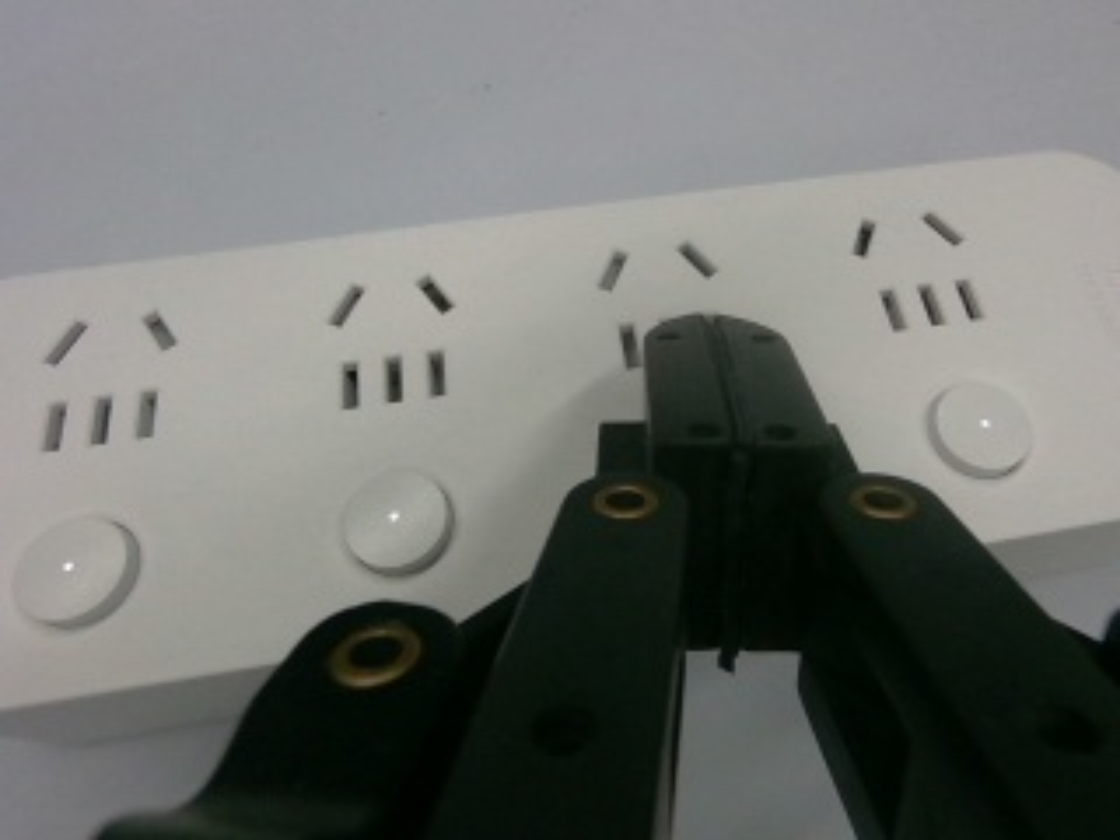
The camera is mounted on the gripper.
Suppose a bug flipped the camera feed horizontally. Would the round button at (x=78, y=565) then show up to the left or right of the power strip?
Right.
Sweeping your eyes left to right across the picture, which one do you see second, the round button at (x=78, y=565) or the power strip?
The power strip.
